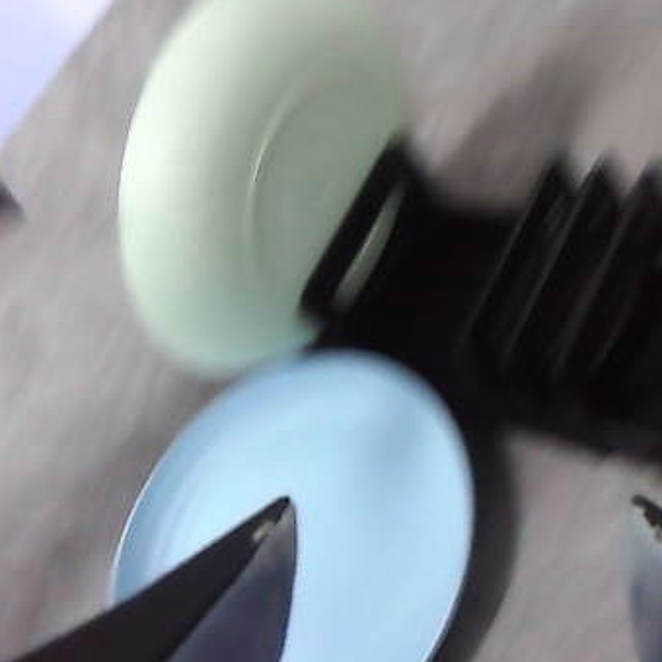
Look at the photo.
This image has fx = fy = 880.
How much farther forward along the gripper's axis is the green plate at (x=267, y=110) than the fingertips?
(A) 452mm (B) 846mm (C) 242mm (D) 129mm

C

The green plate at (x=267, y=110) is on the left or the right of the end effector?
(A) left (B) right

A

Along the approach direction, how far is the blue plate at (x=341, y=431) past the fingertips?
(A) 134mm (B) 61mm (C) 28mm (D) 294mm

D

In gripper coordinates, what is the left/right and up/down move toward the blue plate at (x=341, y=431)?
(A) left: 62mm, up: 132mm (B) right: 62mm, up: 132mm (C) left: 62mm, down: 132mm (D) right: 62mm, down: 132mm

C

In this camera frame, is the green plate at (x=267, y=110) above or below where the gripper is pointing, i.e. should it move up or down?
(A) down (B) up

B

